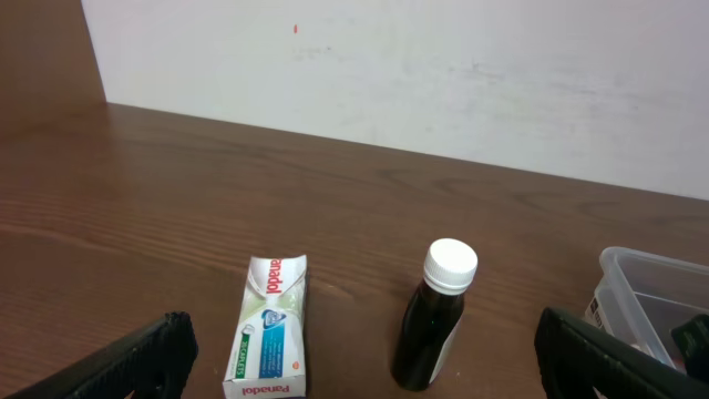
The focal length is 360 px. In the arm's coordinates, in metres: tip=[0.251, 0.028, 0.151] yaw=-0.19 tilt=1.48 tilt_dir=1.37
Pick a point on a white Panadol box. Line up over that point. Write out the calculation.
White Panadol box: at (267, 359)
Going straight down, the gripper lands: below the image
Error right in the image: about -0.041 m
Error up in the image: about 0.082 m
Image right, in the arm's axes = (cos(yaw), sin(yaw)) = (cos(-0.19), sin(-0.19)) = (0.982, -0.189)
Image up, in the arm's axes = (-sin(yaw), cos(yaw)) = (0.189, 0.982)
Move = error right * image right + error up * image up = -0.041 * (0.982, -0.189) + 0.082 * (0.189, 0.982) = (-0.025, 0.088) m
New position = tip + move = (0.251, 0.028) + (-0.025, 0.088) = (0.226, 0.116) m
Length of the move = sqrt((-0.025)^2 + 0.088^2) = 0.091 m
Lined up to begin with (within 0.02 m)? 0.091 >= 0.02, so no
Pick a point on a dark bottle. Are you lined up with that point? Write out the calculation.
Dark bottle: at (434, 310)
Going straight down, the gripper lands: below the image
Error right in the image: about 0.059 m
Error up in the image: about 0.090 m
Image right, in the arm's axes = (cos(yaw), sin(yaw)) = (cos(-0.19), sin(-0.19)) = (0.982, -0.189)
Image up, in the arm's axes = (-sin(yaw), cos(yaw)) = (0.189, 0.982)
Move = error right * image right + error up * image up = 0.059 * (0.982, -0.189) + 0.090 * (0.189, 0.982) = (0.075, 0.077) m
New position = tip + move = (0.251, 0.028) + (0.075, 0.077) = (0.326, 0.105) m
Length of the move = sqrt(0.075^2 + 0.077^2) = 0.107 m
Lined up (within 0.02 m)? 0.107 >= 0.02, so no
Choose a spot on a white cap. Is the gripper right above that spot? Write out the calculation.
White cap: at (451, 258)
Going straight down, the gripper lands: below the image
Error right in the image: about 0.063 m
Error up in the image: about 0.101 m
Image right, in the arm's axes = (cos(yaw), sin(yaw)) = (cos(-0.19), sin(-0.19)) = (0.982, -0.189)
Image up, in the arm's axes = (-sin(yaw), cos(yaw)) = (0.189, 0.982)
Move = error right * image right + error up * image up = 0.063 * (0.982, -0.189) + 0.101 * (0.189, 0.982) = (0.081, 0.087) m
New position = tip + move = (0.251, 0.028) + (0.081, 0.087) = (0.332, 0.115) m
Length of the move = sqrt(0.081^2 + 0.087^2) = 0.119 m
Lined up (within 0.02 m)? 0.119 >= 0.02, so no
